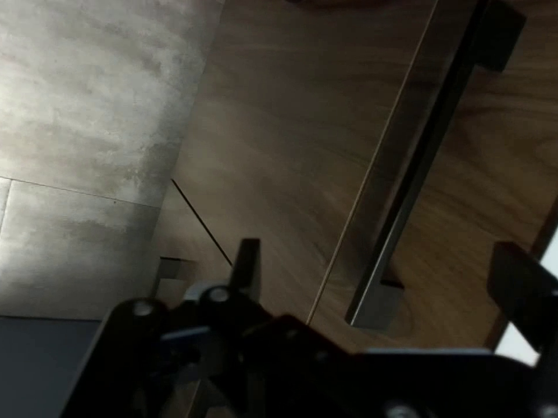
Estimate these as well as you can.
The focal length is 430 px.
[request] Is a dark bar handle visible?
[reply] Yes
[request] Between point [43, 373] and point [440, 179], what's closest to the camera? Answer in a sentence.
[reply] Between point [43, 373] and point [440, 179], the one that comes first in depth is point [440, 179].
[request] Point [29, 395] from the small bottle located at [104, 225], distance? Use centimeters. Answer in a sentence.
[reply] The camera can't see the small bottle from here.
